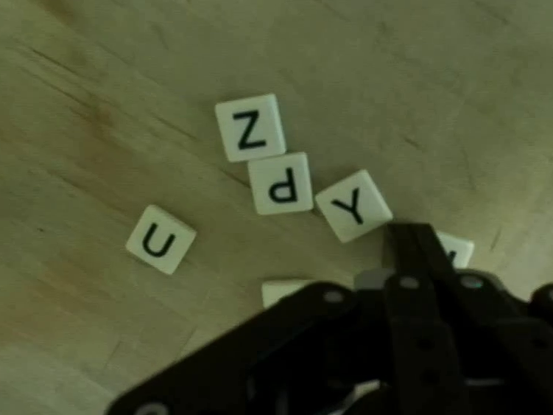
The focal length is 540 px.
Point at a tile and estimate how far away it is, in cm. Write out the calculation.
Location: (161, 239)
Endpoints: (136, 225), (185, 254)
Span in pixels = √((185 − 136)² + (254 − 225)²) = 57 px
Real span ≈ 1.9 cm
Depth = focal length × real span / span in pixels = 540 × 1.9 / 57 = 18.0 cm
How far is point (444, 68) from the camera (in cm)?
15.6
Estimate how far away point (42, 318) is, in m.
0.202
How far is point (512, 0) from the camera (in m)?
0.148
